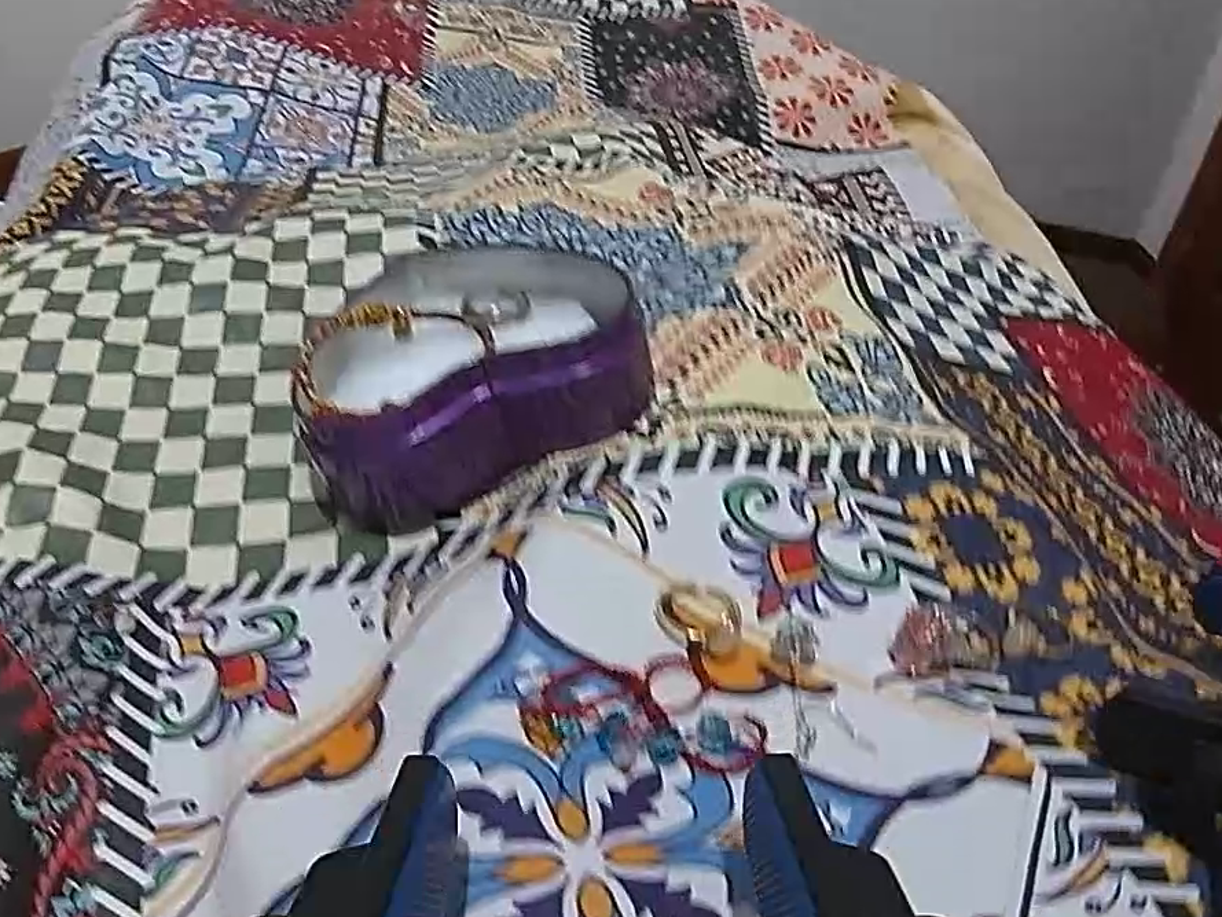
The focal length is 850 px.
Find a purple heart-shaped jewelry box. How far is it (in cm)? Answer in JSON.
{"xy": [479, 398], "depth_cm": 21.2}
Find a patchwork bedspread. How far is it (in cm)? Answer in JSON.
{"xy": [80, 370], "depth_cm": 24.4}
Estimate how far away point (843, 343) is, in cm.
27.8
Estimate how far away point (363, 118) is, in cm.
51.2
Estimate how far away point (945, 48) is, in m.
1.391
